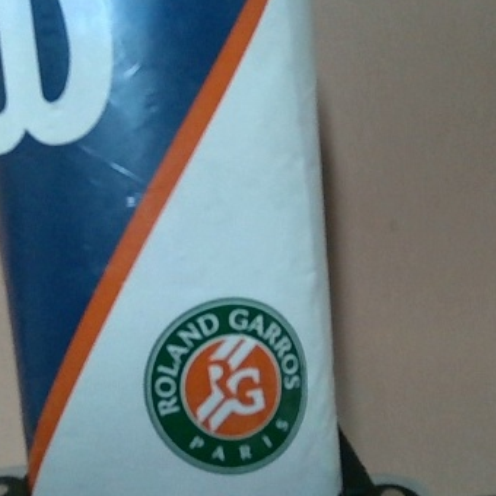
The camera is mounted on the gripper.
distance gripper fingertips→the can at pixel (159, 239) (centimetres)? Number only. 9.6
